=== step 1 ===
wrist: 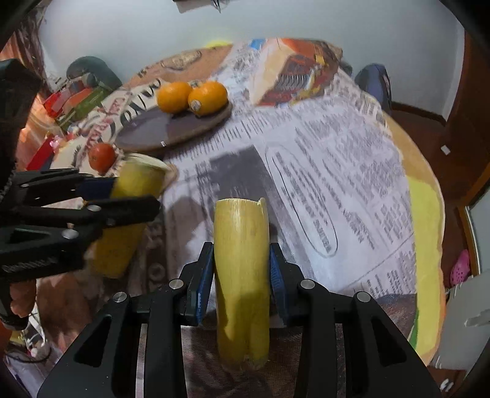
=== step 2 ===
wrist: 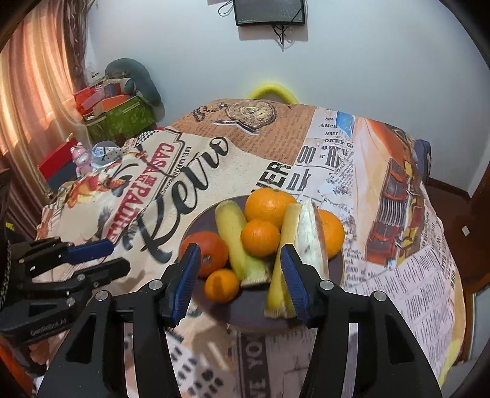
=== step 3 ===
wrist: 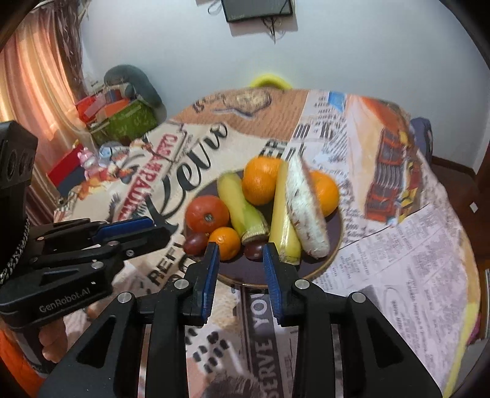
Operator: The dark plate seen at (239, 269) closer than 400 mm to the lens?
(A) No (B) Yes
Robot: (B)
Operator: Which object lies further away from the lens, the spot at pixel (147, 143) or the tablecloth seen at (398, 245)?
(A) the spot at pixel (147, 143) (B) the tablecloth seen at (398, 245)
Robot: (A)
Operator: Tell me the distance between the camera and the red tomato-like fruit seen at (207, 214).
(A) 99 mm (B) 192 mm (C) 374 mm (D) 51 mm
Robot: (B)
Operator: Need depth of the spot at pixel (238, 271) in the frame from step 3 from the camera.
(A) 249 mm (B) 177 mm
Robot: (B)
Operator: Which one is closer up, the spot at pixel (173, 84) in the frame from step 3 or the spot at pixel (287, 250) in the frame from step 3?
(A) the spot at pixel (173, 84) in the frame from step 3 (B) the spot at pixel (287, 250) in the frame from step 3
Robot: (B)
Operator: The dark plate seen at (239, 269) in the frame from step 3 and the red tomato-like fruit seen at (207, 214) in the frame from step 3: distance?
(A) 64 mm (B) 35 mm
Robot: (A)
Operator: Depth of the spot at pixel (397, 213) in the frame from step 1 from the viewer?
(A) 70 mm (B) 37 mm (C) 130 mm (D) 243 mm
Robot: (C)
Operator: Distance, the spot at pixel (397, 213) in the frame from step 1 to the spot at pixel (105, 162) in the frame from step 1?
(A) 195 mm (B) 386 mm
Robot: (B)
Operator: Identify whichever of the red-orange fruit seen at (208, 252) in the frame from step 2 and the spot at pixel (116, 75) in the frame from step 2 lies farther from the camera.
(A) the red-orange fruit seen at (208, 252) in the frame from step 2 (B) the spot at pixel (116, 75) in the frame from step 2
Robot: (B)
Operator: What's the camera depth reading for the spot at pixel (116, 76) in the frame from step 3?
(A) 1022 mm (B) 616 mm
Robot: (A)
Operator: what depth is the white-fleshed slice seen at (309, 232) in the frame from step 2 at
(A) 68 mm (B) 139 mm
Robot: (B)
